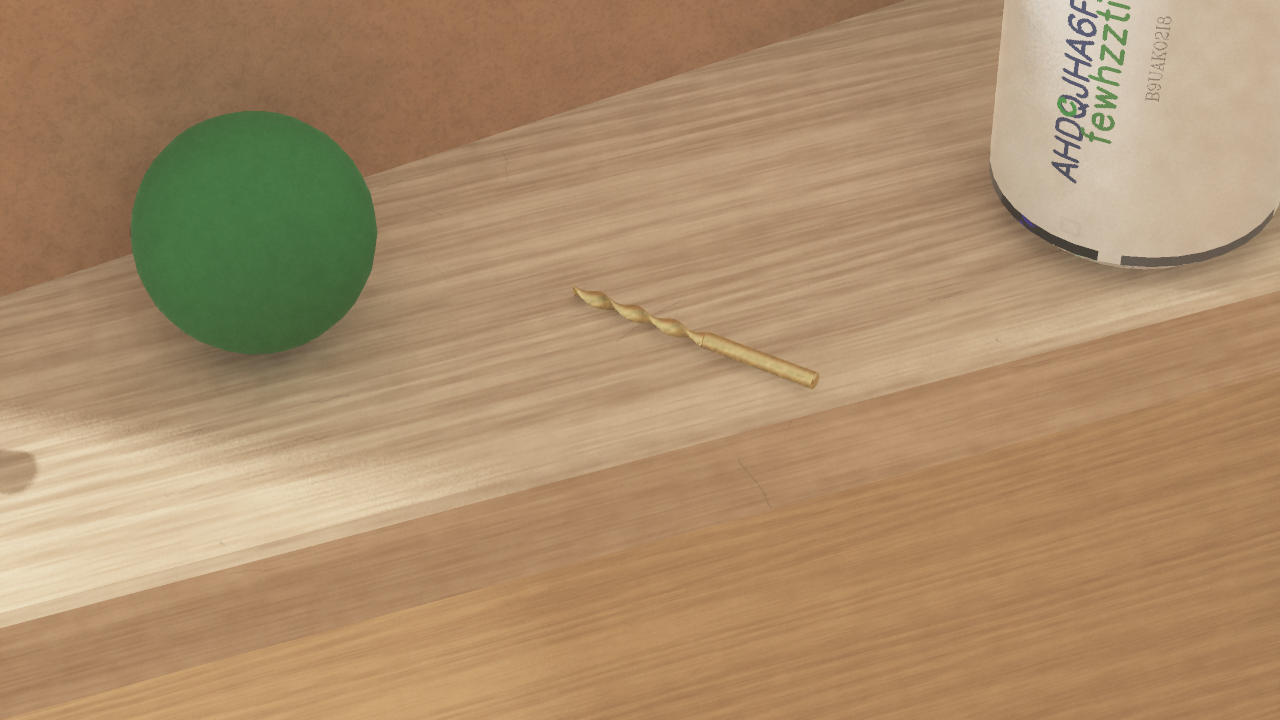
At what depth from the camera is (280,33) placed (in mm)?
498

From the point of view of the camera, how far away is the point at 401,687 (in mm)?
1557

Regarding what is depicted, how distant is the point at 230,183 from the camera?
0.458 metres

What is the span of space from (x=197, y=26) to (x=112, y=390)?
3.10 inches

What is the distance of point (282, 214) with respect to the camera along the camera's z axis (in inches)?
18.04

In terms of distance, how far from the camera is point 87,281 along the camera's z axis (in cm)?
51.0

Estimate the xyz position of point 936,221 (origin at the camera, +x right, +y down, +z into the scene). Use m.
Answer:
(0.066, -0.031, 0.517)

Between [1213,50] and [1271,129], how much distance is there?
32 mm

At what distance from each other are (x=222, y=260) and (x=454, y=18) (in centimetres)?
9.2

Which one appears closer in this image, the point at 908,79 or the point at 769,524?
the point at 908,79

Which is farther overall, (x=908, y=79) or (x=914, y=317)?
(x=908, y=79)

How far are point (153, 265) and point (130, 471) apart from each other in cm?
4.2

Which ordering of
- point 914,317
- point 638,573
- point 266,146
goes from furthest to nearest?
1. point 638,573
2. point 914,317
3. point 266,146

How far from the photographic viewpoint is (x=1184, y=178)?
0.478 metres

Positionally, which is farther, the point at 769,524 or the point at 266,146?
the point at 769,524

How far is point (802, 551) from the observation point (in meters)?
1.634

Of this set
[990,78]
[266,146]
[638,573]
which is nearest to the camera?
[266,146]

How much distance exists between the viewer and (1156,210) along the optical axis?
1.586 feet

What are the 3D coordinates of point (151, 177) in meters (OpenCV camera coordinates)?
(-0.099, -0.037, 0.468)

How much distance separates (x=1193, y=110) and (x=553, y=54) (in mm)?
151

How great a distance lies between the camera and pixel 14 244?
0.501 metres

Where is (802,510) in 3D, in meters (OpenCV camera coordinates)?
(0.117, 0.108, 1.662)
